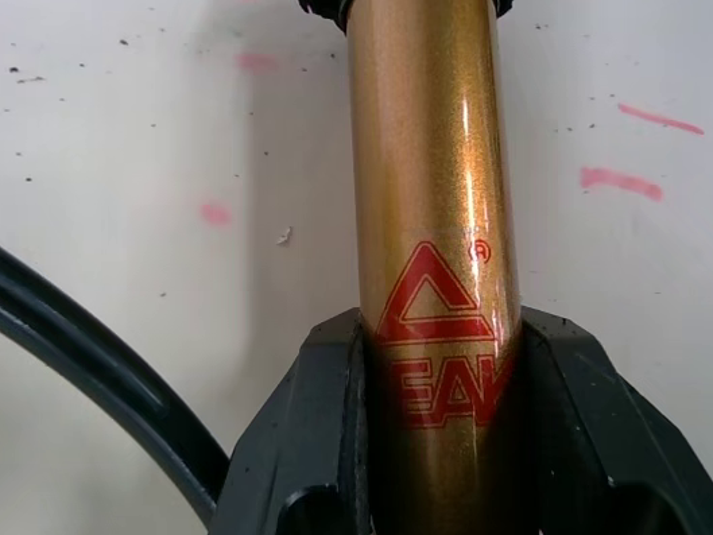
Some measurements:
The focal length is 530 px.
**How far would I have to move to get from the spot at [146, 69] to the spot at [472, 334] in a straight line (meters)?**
About 0.089 meters

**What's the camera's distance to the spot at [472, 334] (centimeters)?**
About 7.5 centimeters

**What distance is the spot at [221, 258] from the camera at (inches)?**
About 4.1 inches

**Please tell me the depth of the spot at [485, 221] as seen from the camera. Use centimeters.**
About 7.9 centimeters

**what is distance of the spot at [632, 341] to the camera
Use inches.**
About 4.3 inches

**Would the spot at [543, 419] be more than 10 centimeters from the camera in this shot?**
No

